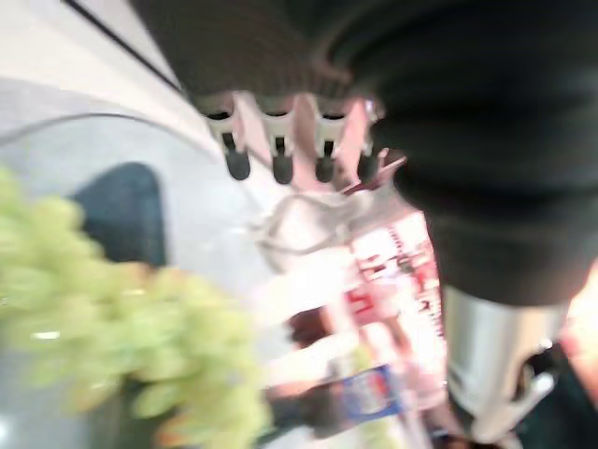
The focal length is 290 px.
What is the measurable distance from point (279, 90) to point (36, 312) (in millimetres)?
143

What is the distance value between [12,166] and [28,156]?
17 mm

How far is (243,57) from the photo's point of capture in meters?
0.06

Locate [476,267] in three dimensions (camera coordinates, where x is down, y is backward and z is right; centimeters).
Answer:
(0.7, -7.3, 4.3)

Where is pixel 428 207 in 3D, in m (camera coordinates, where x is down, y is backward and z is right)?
(-0.008, -0.066, 0.028)

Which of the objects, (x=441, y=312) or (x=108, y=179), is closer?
(x=441, y=312)

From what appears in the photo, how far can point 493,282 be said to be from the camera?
0.246ft

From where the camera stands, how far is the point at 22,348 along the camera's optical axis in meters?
0.13

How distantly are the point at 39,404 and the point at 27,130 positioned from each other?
19.5 centimetres

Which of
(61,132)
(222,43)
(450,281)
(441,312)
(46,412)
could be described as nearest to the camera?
(222,43)

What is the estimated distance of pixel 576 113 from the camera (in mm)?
44

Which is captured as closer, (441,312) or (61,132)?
(441,312)

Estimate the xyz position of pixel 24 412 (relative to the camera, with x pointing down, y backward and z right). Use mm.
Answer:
(81, -134, -132)

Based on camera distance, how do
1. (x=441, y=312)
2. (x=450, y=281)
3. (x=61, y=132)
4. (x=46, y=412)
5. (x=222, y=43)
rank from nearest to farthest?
(x=222, y=43) < (x=450, y=281) < (x=441, y=312) < (x=46, y=412) < (x=61, y=132)

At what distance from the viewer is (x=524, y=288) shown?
0.07m

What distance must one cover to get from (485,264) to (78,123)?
328mm

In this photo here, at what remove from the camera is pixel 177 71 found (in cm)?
7.3

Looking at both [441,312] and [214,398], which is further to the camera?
[214,398]

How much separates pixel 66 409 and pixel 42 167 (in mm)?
167

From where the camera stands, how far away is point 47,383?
5.46 inches

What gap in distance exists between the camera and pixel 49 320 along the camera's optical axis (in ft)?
0.43

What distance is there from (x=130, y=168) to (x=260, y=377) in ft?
0.76

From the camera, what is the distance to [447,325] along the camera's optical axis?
11.0 cm
